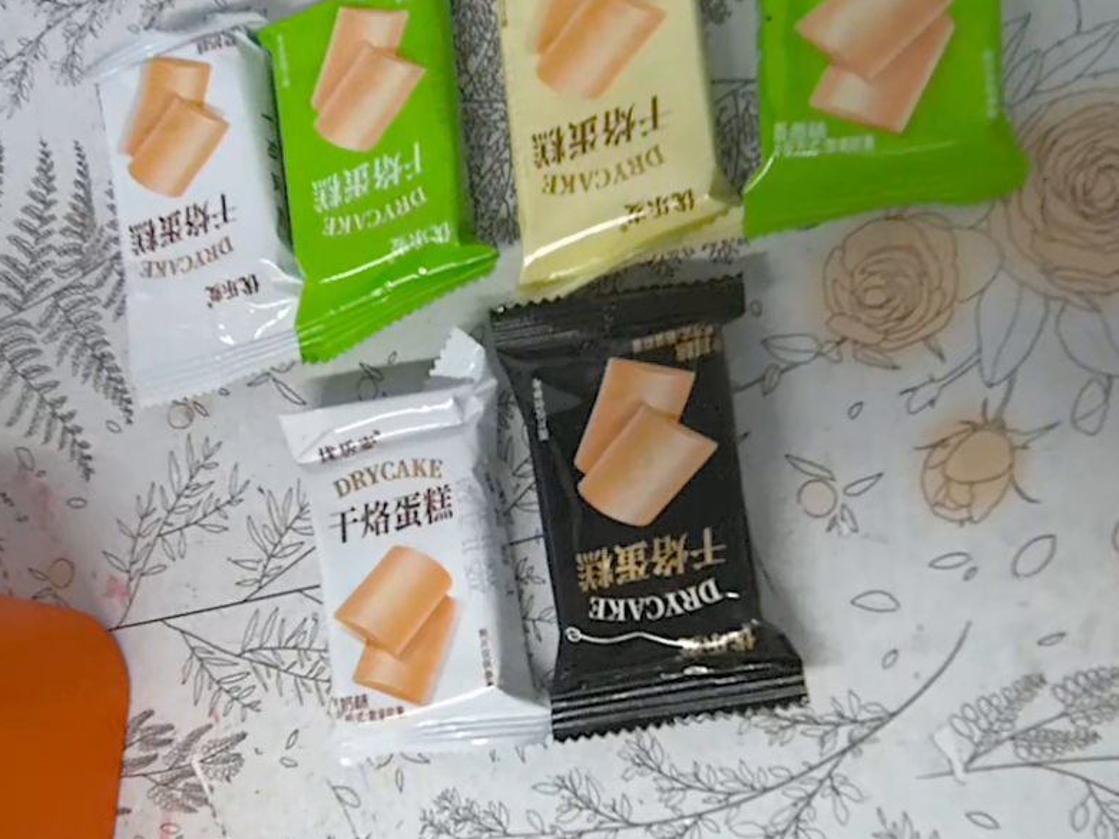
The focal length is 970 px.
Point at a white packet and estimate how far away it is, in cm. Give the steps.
Location: (423, 623)
Opposite edges: (320, 565), (502, 536)
Size in the image = √((502 − 320)² + (565 − 536)²) = 184 px
Physical size ≈ 4.3 cm
Depth = focal length × physical size ÷ size in the image = 970 × 4.3 ÷ 184 = 22.7 cm
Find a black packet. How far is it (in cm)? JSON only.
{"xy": [672, 647], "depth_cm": 19.7}
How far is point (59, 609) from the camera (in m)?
0.263
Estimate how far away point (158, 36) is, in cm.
24.2
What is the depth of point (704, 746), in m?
0.209
